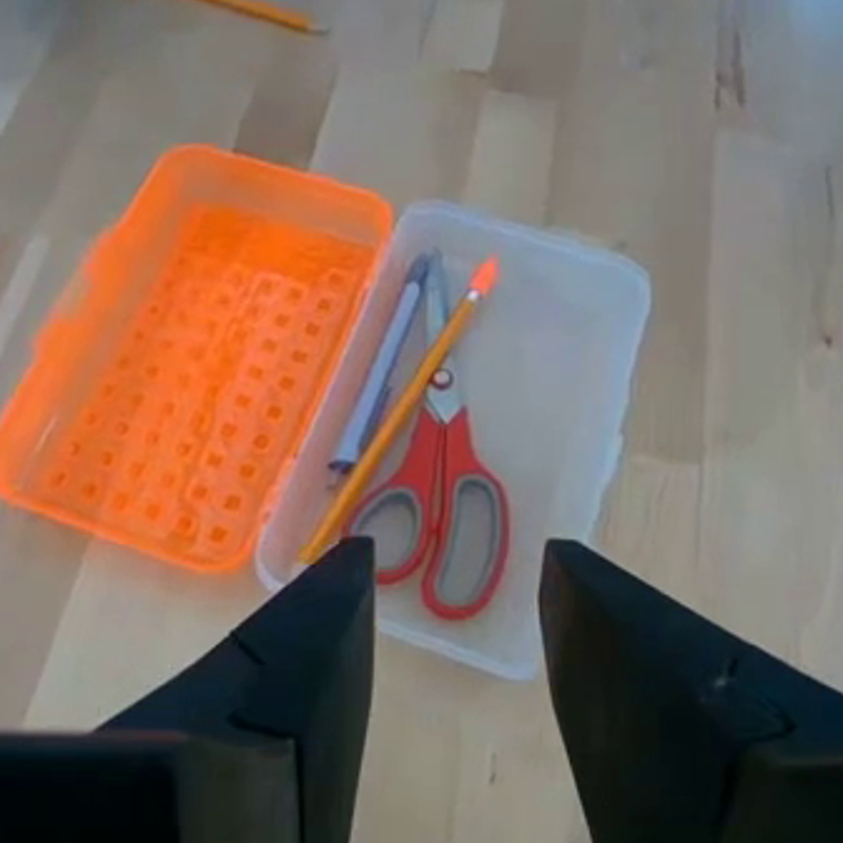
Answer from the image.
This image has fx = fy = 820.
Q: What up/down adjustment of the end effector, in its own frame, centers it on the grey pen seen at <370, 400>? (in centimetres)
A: 6.2 cm down
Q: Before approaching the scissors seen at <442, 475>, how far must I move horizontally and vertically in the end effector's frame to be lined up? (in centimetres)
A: 1.6 cm right and 9.3 cm down
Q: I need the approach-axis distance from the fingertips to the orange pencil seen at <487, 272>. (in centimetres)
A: 34.3 cm
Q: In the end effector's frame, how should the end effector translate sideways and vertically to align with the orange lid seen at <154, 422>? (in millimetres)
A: 127 mm left and 74 mm down
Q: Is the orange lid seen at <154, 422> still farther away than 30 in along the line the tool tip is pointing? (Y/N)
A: N
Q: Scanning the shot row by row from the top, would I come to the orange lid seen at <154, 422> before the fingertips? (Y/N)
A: Y
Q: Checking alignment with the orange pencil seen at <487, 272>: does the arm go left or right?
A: Right
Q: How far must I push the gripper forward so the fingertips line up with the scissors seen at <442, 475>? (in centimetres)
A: 26.5 cm
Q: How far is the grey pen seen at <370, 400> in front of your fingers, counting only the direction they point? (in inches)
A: 11.3 in
